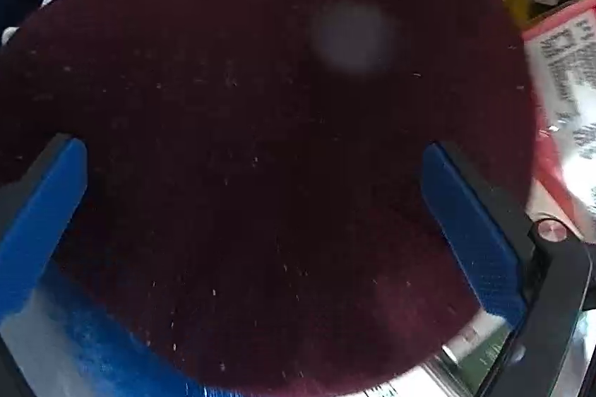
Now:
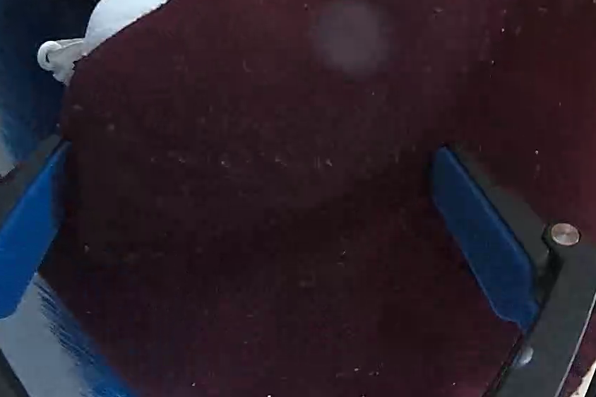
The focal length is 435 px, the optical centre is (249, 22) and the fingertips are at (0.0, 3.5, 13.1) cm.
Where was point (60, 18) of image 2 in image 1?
[16, 9]
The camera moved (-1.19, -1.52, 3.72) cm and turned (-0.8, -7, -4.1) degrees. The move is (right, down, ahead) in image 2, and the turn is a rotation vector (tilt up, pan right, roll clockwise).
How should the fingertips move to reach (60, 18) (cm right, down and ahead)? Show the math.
In image 1: (16, 9)
Lens distortion: too large to triangulate
Estimated depth ≈ 19.1 cm
Right of the camera ≈ -8.9 cm
Down from the camera ≈ -0.2 cm
Offset = (right, down, depth) - fingertips = (-8.9, -0.2, 19.1) - (0.0, 3.5, 13.1) = (-8.9, -3.7, 6.0) cm
Between the fingers? no
